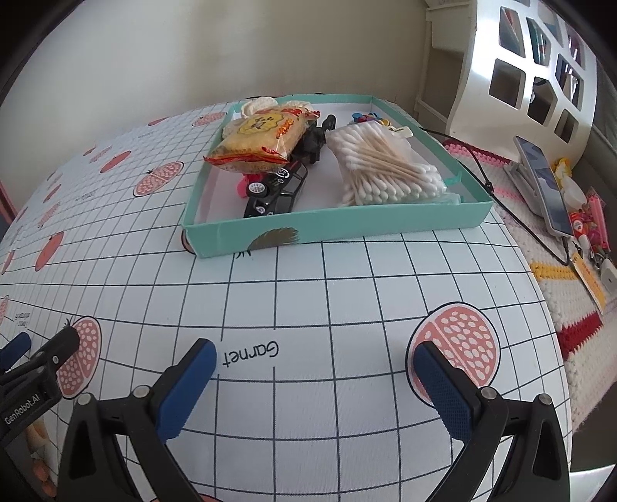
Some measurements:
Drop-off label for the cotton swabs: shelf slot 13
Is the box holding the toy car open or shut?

It's open.

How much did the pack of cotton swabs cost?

I can't tell what the cotton swabs cost from the photo.

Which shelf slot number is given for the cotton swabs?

Slot 13.

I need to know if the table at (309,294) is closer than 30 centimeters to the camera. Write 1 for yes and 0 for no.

1

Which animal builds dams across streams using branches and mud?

Beavers build dams across streams using branches and mud.

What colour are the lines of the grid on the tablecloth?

Black.

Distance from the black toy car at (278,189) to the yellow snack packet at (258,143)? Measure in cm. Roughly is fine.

I'd say 3 centimeters.

